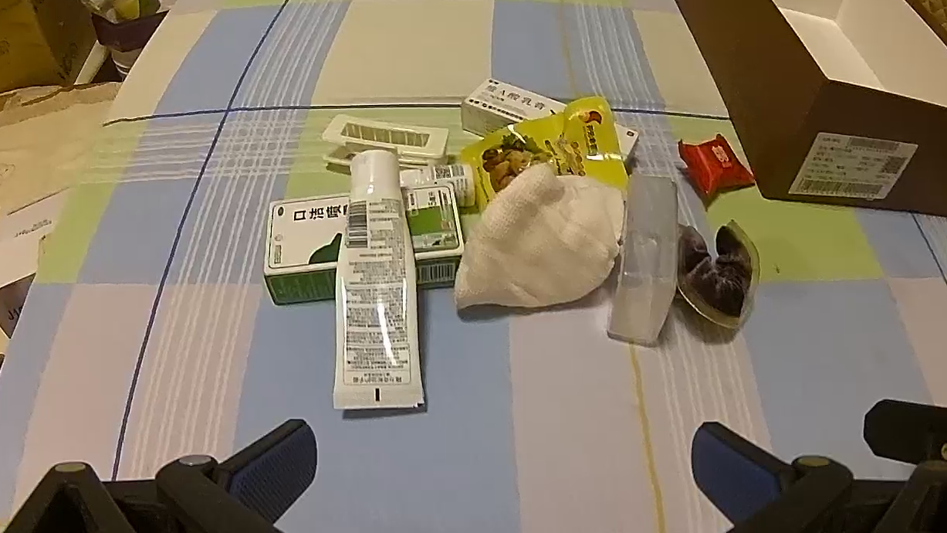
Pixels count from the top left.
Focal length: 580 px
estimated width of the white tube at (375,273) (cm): 4.2
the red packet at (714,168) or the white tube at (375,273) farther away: red packet
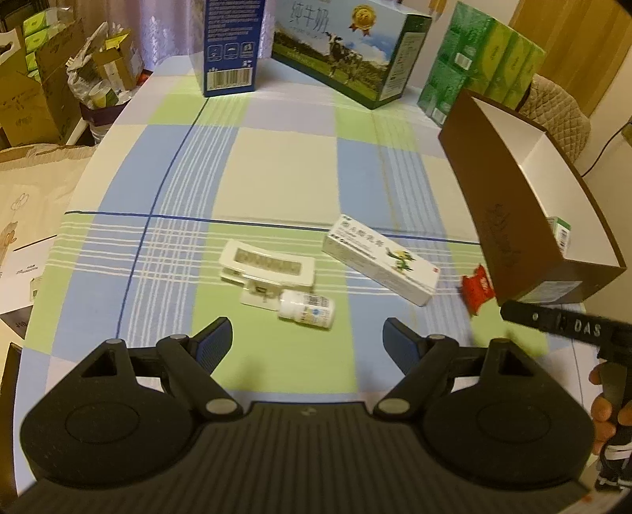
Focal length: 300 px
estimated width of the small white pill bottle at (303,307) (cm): 2.7
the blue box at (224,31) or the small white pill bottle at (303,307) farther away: blue box
